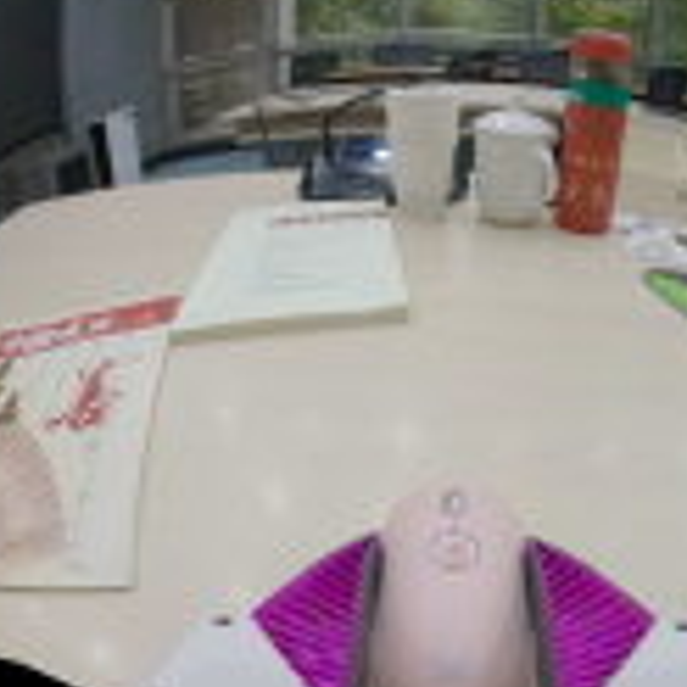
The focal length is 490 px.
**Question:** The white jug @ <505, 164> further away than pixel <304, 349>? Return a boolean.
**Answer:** True

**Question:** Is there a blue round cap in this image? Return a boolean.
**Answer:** False

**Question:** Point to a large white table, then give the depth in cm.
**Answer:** <499, 382>, 28.2 centimetres

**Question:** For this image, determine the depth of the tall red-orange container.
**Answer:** About 39.8 centimetres

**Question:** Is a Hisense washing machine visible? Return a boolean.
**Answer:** False

